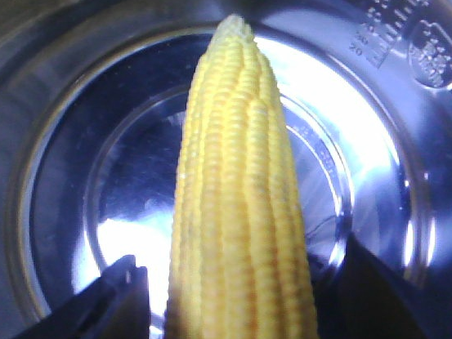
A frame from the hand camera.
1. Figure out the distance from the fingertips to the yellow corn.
approx. 2.2 centimetres
